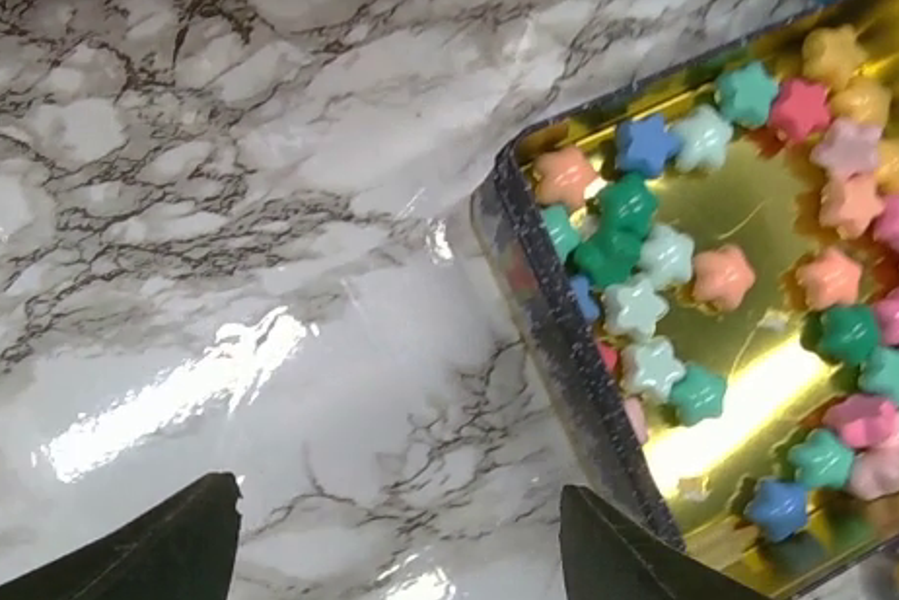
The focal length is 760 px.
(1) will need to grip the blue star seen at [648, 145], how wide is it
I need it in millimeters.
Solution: 22
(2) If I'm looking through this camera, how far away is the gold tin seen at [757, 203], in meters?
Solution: 0.292
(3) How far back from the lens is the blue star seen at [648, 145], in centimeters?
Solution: 26.9
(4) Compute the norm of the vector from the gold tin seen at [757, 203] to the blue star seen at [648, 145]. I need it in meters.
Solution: 0.056
